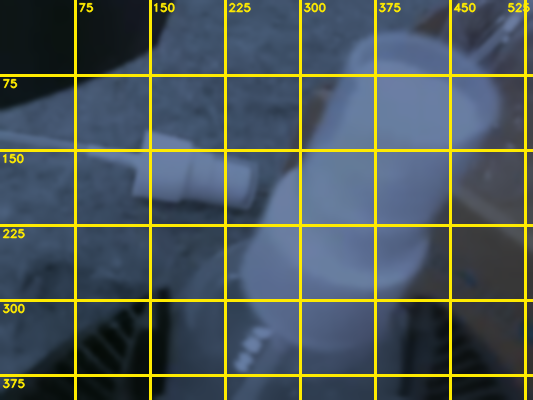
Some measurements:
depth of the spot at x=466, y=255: 198mm
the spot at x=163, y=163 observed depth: 224mm
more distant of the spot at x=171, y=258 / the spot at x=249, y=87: the spot at x=249, y=87
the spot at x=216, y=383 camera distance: 113mm
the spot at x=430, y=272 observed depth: 211mm
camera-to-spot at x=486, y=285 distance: 199mm
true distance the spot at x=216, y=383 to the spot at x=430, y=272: 114mm
